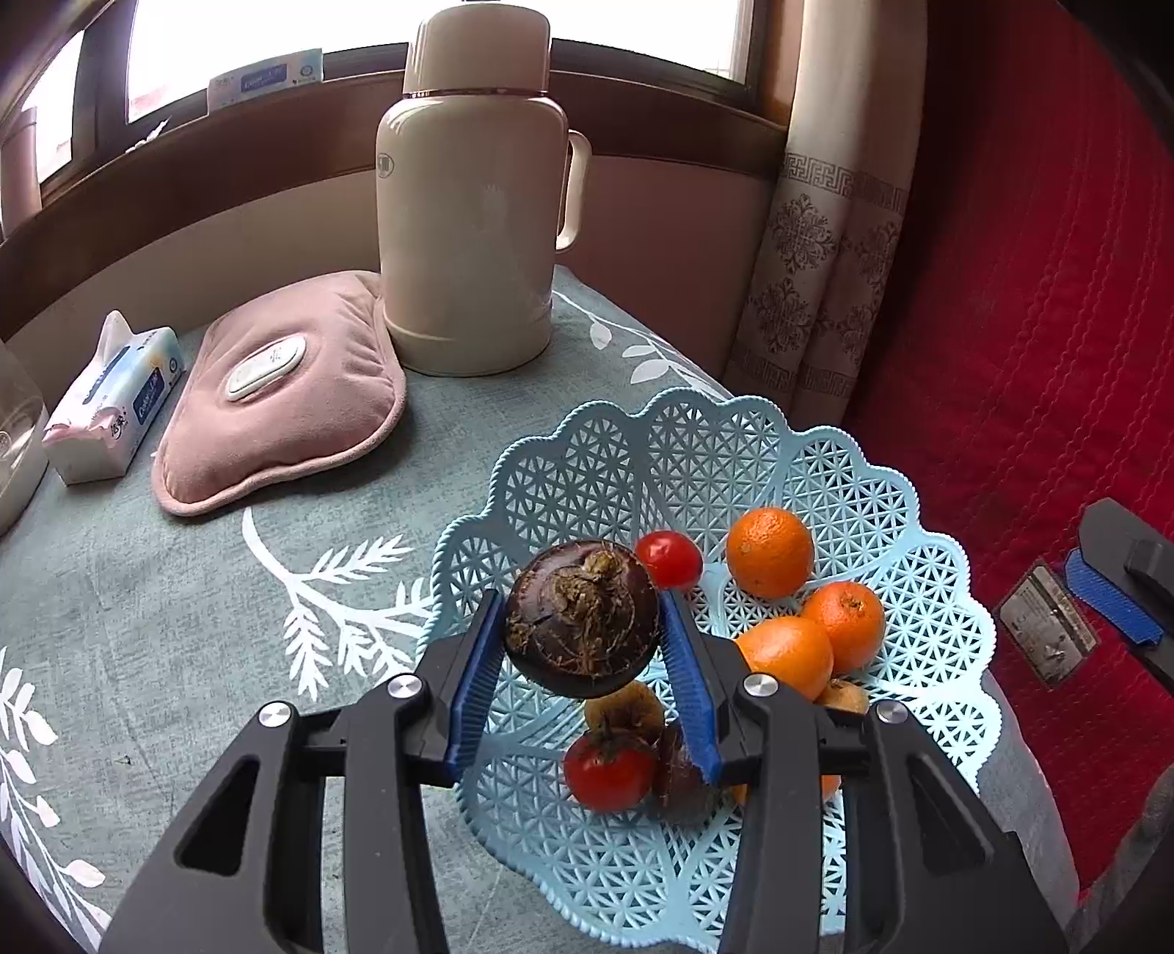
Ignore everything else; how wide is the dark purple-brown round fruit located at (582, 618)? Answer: Roughly 3.8 centimeters
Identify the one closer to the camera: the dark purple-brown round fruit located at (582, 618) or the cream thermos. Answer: The dark purple-brown round fruit
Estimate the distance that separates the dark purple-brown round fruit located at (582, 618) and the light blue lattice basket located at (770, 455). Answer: Roughly 14.1 centimeters
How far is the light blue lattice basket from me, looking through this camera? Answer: Roughly 20.3 centimeters
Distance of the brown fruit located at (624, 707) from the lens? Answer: Roughly 13.2 centimeters
